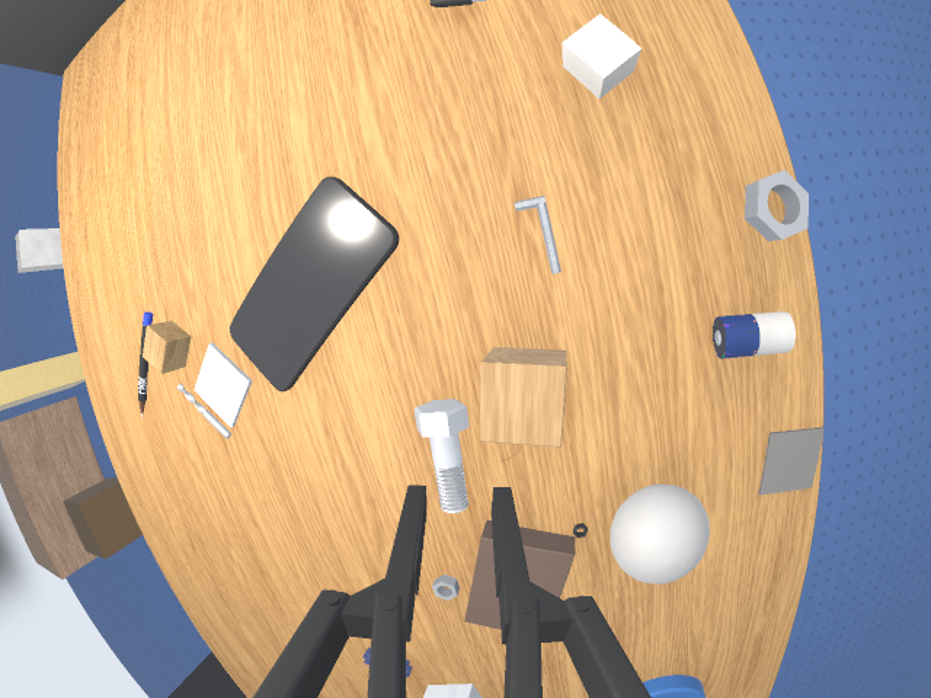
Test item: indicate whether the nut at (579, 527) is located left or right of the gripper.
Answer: right
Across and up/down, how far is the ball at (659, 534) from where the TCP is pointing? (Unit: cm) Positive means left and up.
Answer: (-11.3, -7.3)
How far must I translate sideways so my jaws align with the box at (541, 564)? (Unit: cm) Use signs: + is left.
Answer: -5.6
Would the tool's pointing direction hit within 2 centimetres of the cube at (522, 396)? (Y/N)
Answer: N
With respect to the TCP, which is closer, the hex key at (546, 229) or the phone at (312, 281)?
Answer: hex key
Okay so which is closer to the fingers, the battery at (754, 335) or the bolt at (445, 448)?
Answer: bolt
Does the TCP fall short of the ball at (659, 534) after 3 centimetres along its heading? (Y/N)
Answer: Y
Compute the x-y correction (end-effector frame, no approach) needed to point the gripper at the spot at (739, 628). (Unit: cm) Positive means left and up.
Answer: (-25.1, -23.3)
